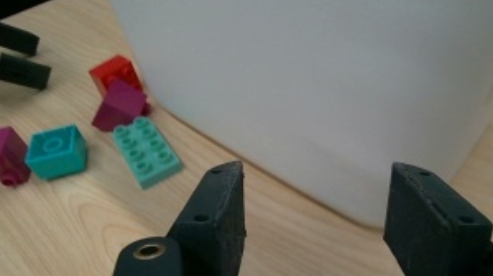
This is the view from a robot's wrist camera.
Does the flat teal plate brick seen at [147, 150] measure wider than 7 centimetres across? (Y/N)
N.

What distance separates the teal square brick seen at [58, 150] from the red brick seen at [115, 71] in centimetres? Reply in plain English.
Best guess: 8.6 centimetres.

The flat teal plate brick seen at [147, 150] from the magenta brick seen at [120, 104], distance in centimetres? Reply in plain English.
Close to 5.0 centimetres.

